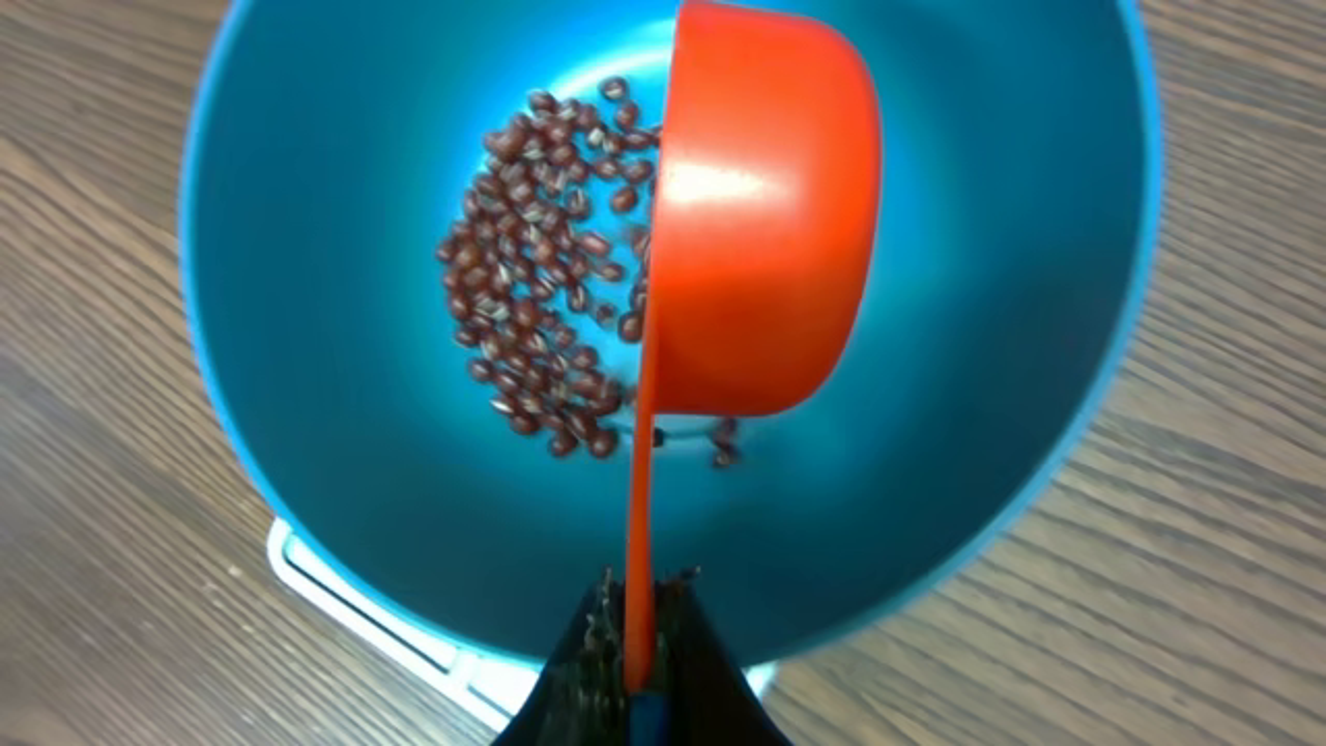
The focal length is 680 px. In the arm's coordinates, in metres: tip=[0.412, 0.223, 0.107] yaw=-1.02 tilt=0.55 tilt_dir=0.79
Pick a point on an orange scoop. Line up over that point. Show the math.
Orange scoop: at (771, 154)
Where the gripper would land: (690, 557)
Error right in the picture ≈ 0.016 m
Error up in the picture ≈ 0.063 m
Picture right, in the arm's axes = (cos(yaw), sin(yaw)) = (cos(-1.02), sin(-1.02)) = (0.523, -0.852)
Picture up, in the arm's axes = (-sin(yaw), cos(yaw)) = (0.852, 0.523)
Move = error right · picture right + error up · picture up = 0.016 · (0.523, -0.852) + 0.063 · (0.852, 0.523) = (0.062, 0.019) m
Target = tip + move = (0.412, 0.223) + (0.062, 0.019) = (0.474, 0.242) m
Length of the move = √(0.062² + 0.019²) = 0.065 m
Lined up already (within 0.02 m)? 0.065 ≥ 0.02, so no
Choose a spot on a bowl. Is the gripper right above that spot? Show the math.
Bowl: at (357, 94)
Where the gripper would land: (690, 557)
Error right in the picture ≈ -0.074 m
Error up in the picture ≈ 0.102 m
Picture right, in the arm's axes = (cos(yaw), sin(yaw)) = (cos(-1.02), sin(-1.02)) = (0.523, -0.852)
Picture up, in the arm's axes = (-sin(yaw), cos(yaw)) = (0.852, 0.523)
Move = error right · picture right + error up · picture up = -0.074 · (0.523, -0.852) + 0.102 · (0.852, 0.523) = (0.048, 0.116) m
Target = tip + move = (0.412, 0.223) + (0.048, 0.116) = (0.460, 0.339) m
Length of the move = √(0.048² + 0.116²) = 0.126 m
Lined up (within 0.02 m)? 0.126 ≥ 0.02, so no
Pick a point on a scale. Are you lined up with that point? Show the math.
Scale: at (485, 682)
Where the gripper would land: (690, 557)
Error right in the picture ≈ -0.065 m
Error up in the picture ≈ -0.046 m
Picture right, in the arm's axes = (cos(yaw), sin(yaw)) = (cos(-1.02), sin(-1.02)) = (0.523, -0.852)
Picture up, in the arm's axes = (-sin(yaw), cos(yaw)) = (0.852, 0.523)
Move = error right · picture right + error up · picture up = -0.065 · (0.523, -0.852) + (-0.046) · (0.852, 0.523) = (-0.073, 0.031) m
Target = tip + move = (0.412, 0.223) + (-0.073, 0.031) = (0.339, 0.254) m
Length of the move = √((-0.073)² + 0.031²) = 0.079 m
Lined up (within 0.02 m)? 0.079 ≥ 0.02, so no
